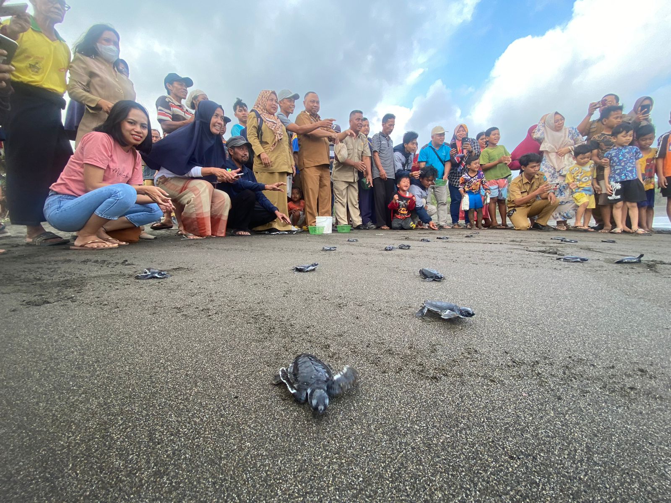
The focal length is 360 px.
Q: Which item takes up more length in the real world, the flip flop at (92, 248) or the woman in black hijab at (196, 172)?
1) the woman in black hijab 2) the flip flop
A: 1
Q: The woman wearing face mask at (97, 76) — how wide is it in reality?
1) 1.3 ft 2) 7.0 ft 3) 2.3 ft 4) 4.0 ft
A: 1
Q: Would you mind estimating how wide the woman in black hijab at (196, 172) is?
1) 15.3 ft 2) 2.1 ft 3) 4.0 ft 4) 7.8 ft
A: 2
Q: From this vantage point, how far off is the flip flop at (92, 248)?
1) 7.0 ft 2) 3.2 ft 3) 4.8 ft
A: 1
